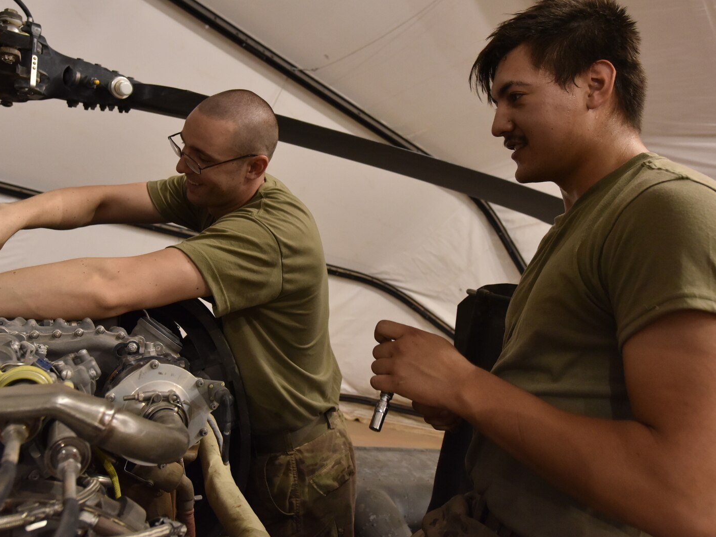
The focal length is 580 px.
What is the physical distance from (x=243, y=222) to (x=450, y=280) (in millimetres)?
2873

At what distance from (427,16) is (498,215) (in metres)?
1.53

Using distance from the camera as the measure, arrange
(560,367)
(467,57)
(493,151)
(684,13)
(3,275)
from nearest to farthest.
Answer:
(560,367), (3,275), (684,13), (467,57), (493,151)

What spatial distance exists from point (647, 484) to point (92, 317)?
874 millimetres

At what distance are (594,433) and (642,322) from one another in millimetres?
143

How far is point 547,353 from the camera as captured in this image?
31.7 inches

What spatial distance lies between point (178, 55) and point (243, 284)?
188cm

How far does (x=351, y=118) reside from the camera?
3.14m

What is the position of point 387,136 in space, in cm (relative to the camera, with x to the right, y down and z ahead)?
(16, -74, 326)

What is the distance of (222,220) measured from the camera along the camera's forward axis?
1.24m

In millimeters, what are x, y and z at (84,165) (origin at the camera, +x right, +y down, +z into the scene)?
(-1362, -513, 2804)

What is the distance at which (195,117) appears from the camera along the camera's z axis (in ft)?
4.40

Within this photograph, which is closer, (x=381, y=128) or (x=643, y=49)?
(x=643, y=49)

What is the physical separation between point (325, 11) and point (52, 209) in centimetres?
166

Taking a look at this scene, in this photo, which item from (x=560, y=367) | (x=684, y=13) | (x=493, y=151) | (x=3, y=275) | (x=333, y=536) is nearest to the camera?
(x=560, y=367)

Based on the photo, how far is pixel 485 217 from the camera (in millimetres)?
3805

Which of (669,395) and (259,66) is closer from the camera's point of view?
(669,395)

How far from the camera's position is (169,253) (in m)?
1.08

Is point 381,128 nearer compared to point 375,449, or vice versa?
point 375,449

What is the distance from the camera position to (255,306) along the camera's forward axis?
1265 millimetres

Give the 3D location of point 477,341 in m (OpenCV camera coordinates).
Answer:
(0.24, 0.14, 1.20)

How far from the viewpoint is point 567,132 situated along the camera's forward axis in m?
0.86

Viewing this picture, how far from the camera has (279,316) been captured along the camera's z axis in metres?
1.30
